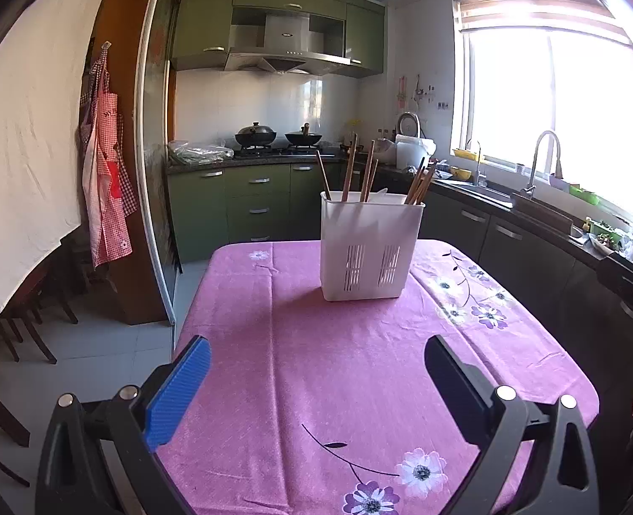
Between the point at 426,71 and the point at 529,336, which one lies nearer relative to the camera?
the point at 529,336

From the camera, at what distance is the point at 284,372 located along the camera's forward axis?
0.271 meters

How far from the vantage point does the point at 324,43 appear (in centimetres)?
183.2

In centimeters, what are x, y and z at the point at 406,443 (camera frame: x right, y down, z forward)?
(8.6, 17.6, 18.9)

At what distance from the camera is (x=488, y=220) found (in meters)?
0.868

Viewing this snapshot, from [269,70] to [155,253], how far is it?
1.769m

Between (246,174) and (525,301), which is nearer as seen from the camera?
(525,301)

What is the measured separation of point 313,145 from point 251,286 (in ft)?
6.184

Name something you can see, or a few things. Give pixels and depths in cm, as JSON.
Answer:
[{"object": "pink cloth", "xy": [320, 370], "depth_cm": 27.7}]

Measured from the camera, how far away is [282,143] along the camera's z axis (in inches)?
84.03

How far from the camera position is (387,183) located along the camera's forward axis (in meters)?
1.446

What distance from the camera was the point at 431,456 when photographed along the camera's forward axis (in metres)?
0.172

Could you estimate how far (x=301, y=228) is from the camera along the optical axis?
6.673ft

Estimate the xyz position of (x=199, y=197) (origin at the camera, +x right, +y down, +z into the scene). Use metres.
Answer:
(-0.797, -0.411, 1.614)

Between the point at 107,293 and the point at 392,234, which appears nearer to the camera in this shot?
the point at 392,234

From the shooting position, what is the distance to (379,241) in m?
0.354

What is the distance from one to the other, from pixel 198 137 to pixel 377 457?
228.6 cm

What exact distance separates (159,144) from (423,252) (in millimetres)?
1653
